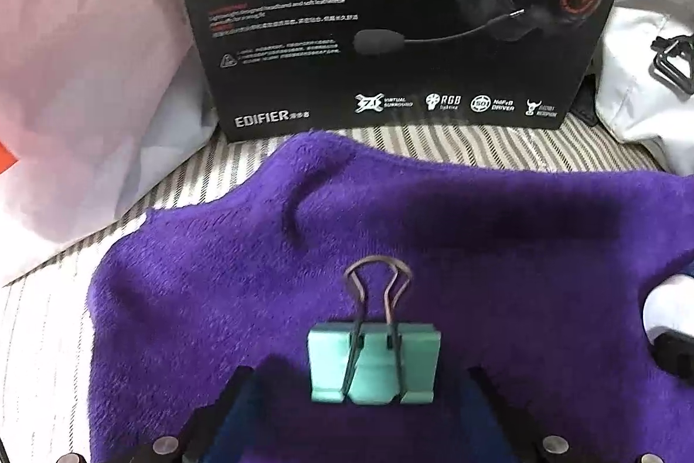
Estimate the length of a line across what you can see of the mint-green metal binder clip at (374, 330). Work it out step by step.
True size ~ 3.9 cm
Opposite edges: (309, 330), (437, 330)
Apparent size = 437 - 309 = 128 px
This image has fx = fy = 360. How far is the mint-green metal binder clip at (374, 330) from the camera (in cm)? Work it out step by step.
Depth = focal length * true size / apparent size = 360 * 3.9 / 128 = 11.0 cm
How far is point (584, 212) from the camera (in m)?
0.13
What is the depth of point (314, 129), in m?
0.18
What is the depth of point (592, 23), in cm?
12.3
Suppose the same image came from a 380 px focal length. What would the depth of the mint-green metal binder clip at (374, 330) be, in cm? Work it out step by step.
Depth = focal length * true size / apparent size = 380 * 3.9 / 128 = 11.6 cm
